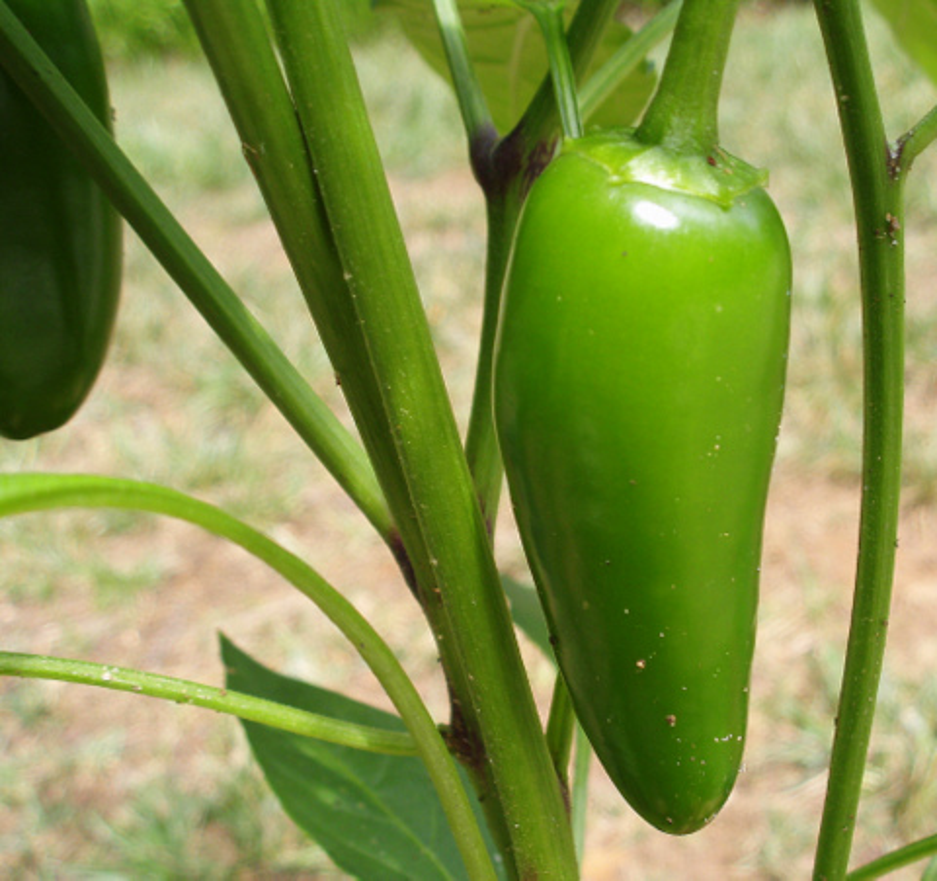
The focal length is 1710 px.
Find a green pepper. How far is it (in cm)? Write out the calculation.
Position in the image: (647, 448)
Endpoints: (629, 131), (664, 829)
Apparent size = √((664 - 629)² + (829 - 131)²) = 699 px
True size ≈ 7.3 cm
Distance = focal length · true size / apparent size = 1710 · 7.3 / 699 = 17.9 cm
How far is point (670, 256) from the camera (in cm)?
17.4
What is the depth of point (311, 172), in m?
0.178
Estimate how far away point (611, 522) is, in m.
0.181
